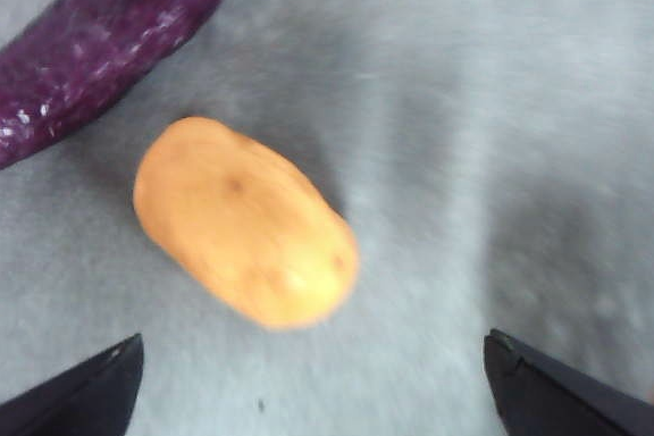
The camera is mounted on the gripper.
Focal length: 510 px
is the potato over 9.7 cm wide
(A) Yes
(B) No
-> B
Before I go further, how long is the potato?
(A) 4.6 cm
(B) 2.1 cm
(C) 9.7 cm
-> C
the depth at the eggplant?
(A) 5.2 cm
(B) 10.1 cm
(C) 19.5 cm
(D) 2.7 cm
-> C
